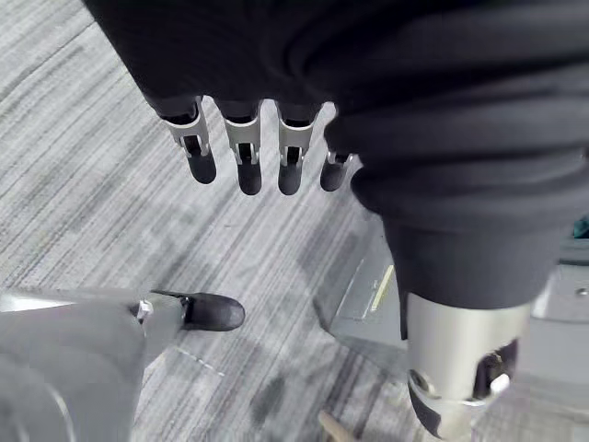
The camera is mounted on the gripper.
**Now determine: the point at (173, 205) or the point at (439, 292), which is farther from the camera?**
the point at (173, 205)

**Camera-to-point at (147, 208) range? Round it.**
about 53 centimeters

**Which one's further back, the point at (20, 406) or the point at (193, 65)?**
the point at (20, 406)

